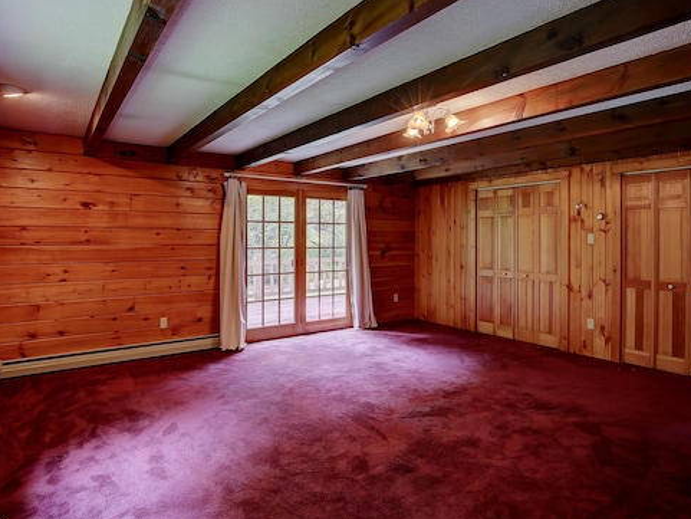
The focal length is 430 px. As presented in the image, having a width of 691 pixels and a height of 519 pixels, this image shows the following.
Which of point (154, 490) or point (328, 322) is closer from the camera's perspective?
point (154, 490)

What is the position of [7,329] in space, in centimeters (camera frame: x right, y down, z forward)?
(-314, 65, 398)

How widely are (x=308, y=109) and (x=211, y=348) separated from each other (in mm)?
3120

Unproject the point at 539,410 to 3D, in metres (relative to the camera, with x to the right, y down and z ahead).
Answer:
(1.48, 1.15, 3.33)

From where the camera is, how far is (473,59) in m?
2.27

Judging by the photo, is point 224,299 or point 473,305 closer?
point 224,299

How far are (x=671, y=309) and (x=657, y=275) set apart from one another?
1.16 ft

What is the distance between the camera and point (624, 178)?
14.8ft

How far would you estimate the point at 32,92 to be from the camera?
2884 millimetres

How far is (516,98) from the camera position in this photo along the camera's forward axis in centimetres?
292

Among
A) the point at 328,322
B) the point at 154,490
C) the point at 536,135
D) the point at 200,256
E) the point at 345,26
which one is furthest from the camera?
the point at 328,322

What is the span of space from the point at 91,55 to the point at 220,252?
292 centimetres

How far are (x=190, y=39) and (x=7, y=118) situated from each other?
8.30ft

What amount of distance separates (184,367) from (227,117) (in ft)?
8.60

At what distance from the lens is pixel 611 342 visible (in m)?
4.66

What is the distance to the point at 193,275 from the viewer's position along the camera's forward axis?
16.2 ft

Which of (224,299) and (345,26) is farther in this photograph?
(224,299)

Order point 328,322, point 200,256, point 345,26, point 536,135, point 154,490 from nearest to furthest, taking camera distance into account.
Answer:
point 345,26
point 154,490
point 536,135
point 200,256
point 328,322

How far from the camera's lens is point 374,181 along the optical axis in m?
6.34

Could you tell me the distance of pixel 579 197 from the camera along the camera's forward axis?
4825 mm

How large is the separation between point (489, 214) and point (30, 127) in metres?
5.25

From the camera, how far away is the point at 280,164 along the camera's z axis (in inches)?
214

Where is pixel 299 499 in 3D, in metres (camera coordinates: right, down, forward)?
(-0.24, 1.22, 2.22)
